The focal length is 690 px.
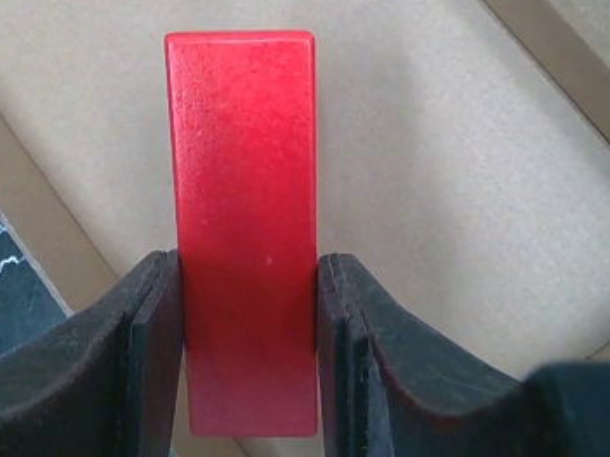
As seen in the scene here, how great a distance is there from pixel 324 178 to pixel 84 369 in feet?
0.381

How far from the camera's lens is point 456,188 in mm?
184

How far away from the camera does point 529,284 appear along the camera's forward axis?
0.182m

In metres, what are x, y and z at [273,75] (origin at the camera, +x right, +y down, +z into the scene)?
(-0.006, -0.028, 0.125)

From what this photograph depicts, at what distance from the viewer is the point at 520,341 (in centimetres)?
18.2

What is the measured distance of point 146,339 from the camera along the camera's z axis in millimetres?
104

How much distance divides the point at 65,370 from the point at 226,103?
6.1 centimetres

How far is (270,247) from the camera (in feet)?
0.447

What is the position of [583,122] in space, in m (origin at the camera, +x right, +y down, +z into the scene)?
(0.073, -0.028, 0.179)

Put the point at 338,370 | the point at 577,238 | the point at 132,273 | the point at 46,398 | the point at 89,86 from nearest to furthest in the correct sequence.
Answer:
the point at 46,398
the point at 338,370
the point at 132,273
the point at 577,238
the point at 89,86

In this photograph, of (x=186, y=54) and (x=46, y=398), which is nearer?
(x=46, y=398)

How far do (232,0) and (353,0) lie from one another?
35 mm

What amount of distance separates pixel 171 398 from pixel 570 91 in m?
0.124

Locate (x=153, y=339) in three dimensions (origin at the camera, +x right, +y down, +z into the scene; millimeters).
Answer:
(-25, 18, 111)

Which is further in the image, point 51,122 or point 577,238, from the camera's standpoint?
point 51,122

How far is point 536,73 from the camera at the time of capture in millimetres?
181

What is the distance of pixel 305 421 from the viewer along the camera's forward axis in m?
0.148

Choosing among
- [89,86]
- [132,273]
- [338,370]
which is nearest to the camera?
[338,370]

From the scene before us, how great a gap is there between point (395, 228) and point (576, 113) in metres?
0.056

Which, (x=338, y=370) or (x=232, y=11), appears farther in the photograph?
(x=232, y=11)

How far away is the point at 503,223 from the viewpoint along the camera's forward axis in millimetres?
182

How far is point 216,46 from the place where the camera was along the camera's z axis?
0.405ft
